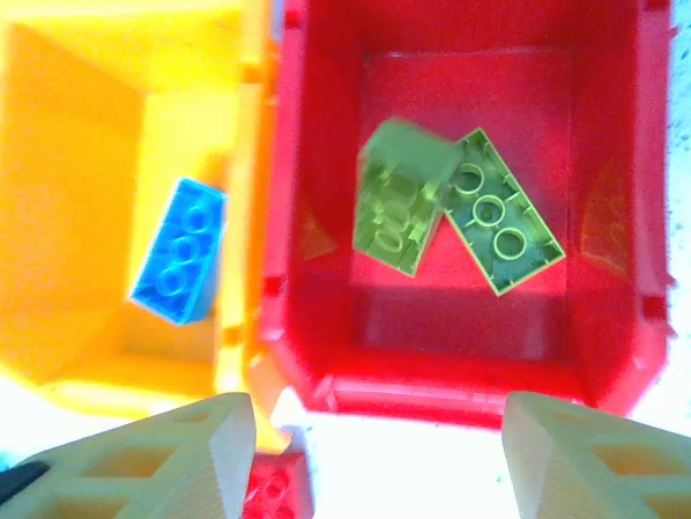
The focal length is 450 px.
- If this image were a map with north pointing down, which of the lime green lego at [510, 241] or the red plastic studded brick at [279, 490] would lie further north?
A: the red plastic studded brick
B: the lime green lego
- A: the red plastic studded brick
- With 12 o'clock as straight ahead, which is closer to the direction of the blue brick at [176, 287] for a viewer in front of the camera looking back at it: 3 o'clock or 9 o'clock?
A: 9 o'clock
B: 3 o'clock
- B: 3 o'clock
- Looking at a see-through print of this image from the printed side, is the lime green lego at [510, 241] to the left or right of the red plastic studded brick at [279, 490]?
A: right
B: left
- A: right
- To move the view from the lime green lego at [510, 241] over to the red plastic studded brick at [279, 490], should the frame pan left or right?
A: right
B: left
- B: left
